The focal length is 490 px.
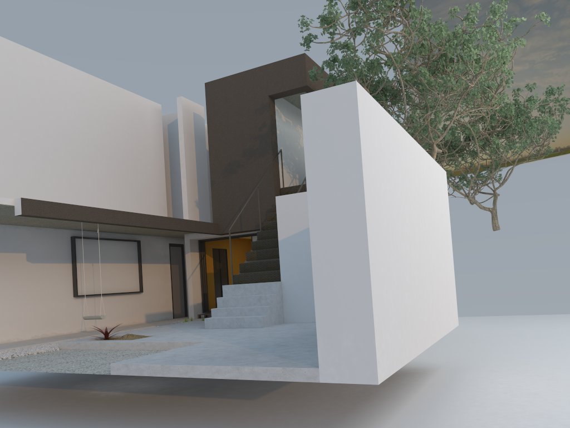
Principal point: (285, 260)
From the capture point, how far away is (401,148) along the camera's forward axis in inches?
198

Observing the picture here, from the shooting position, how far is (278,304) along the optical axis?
851 centimetres

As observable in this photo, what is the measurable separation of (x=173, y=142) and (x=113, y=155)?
2.64 meters

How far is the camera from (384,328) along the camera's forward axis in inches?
158

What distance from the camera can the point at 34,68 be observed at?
9.98 m

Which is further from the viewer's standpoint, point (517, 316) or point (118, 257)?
point (517, 316)

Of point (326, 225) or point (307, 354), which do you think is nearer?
point (326, 225)

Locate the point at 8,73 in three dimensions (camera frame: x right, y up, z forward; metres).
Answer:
(-5.32, 3.58, 9.45)

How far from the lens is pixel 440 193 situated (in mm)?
6957

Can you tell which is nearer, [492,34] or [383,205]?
[383,205]

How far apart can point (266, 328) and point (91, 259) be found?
5117 millimetres

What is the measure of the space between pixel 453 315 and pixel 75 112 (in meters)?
8.92

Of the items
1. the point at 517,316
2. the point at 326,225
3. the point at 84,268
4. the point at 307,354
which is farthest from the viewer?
the point at 517,316

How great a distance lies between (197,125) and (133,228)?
397 centimetres

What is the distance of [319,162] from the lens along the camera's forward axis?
398 cm

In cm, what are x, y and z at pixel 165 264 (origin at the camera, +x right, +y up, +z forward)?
(-316, -10, 1301)

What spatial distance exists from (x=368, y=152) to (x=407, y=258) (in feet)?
4.43

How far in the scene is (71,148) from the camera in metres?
10.6

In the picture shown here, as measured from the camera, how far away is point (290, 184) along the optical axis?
12.0 meters

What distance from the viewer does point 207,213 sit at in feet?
44.2

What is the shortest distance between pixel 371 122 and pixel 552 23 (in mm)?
18704

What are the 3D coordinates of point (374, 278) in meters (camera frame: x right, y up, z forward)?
(0.71, -0.14, 3.87)

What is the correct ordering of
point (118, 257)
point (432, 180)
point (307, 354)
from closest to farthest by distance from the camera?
point (307, 354)
point (432, 180)
point (118, 257)
